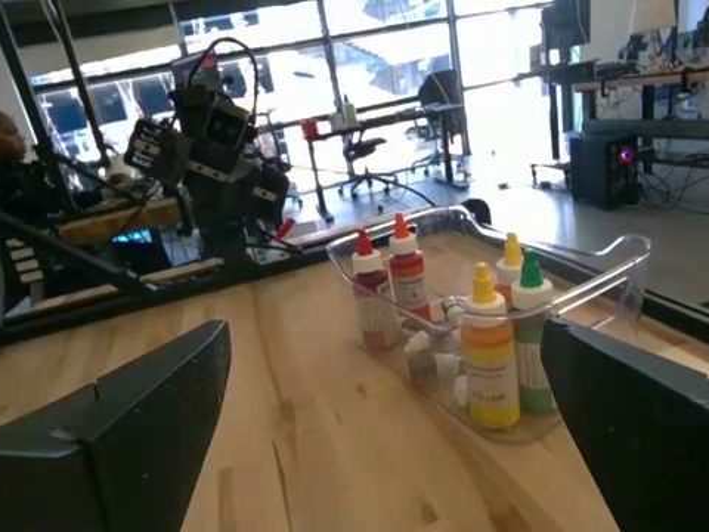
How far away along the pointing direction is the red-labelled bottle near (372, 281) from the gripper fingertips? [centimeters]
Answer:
33 cm
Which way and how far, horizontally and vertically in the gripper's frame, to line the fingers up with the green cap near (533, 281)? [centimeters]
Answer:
right: 11 cm, down: 7 cm
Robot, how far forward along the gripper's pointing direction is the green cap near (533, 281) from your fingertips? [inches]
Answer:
8 in
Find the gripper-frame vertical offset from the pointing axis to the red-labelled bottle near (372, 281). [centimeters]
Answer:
down: 12 cm
